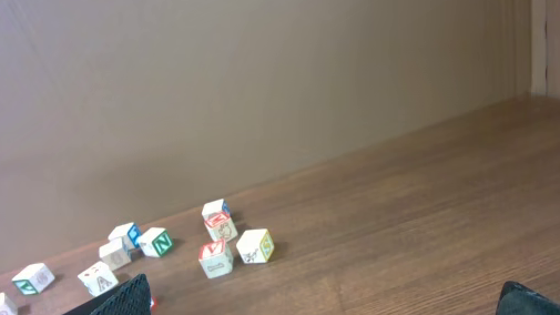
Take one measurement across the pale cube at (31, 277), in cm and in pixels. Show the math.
Real span ≈ 4.2 cm
Edges: (24, 268), (42, 290)
Apparent span = sqrt((42 - 24)^2 + (290 - 268)^2) = 28 px
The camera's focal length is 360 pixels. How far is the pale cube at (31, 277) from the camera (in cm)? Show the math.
Depth = focal length * real span / apparent span = 360 * 4.2 / 28 = 54.0 cm
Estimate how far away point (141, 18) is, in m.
0.51
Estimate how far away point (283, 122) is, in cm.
60.9
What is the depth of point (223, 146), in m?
0.60
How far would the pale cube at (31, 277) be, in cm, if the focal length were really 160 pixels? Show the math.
Depth = focal length * real span / apparent span = 160 * 4.2 / 28 = 24.0 cm
